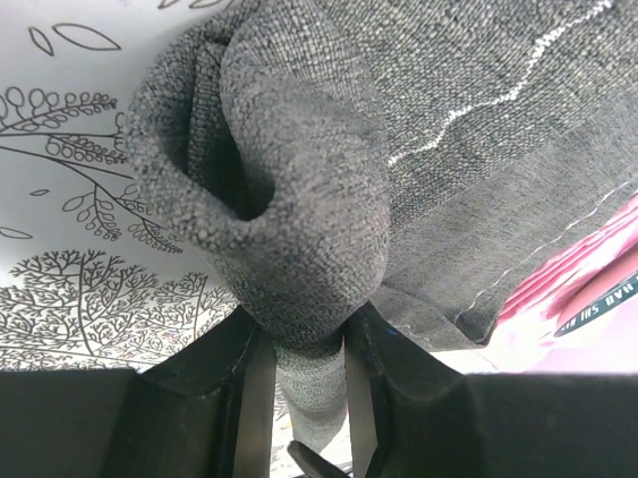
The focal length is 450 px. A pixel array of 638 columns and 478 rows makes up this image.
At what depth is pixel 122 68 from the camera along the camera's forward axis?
0.07 metres

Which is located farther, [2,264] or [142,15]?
[2,264]

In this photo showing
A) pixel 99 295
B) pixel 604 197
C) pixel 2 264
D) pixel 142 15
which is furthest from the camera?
pixel 604 197

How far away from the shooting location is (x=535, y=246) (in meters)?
0.26

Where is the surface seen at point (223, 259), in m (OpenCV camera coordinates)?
(-0.018, 0.004, 0.084)

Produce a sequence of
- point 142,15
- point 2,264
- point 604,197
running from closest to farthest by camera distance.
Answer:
point 142,15 → point 2,264 → point 604,197

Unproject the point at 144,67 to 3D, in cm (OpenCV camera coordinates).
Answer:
(-3.0, -2.9, 7.4)

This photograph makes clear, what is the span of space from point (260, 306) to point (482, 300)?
227mm

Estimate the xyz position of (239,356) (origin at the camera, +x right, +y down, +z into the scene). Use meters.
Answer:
(-0.015, 0.022, 0.084)

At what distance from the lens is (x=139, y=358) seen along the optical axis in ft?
0.49

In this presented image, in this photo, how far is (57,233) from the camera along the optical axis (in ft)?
0.30

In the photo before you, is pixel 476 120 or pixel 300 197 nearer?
pixel 300 197

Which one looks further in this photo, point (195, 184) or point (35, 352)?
point (35, 352)

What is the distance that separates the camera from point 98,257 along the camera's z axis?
0.10 meters

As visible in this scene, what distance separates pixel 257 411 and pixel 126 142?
5.9cm

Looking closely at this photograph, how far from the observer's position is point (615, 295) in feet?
1.72

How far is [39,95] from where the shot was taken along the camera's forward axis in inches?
2.75

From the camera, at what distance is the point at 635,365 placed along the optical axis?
777mm

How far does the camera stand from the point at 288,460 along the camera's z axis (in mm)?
462

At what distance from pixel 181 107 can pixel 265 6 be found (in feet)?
0.07

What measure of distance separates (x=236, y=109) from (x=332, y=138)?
1.8 centimetres

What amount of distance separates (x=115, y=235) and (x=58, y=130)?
0.102 ft

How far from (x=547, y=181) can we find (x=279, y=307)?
15.7 centimetres
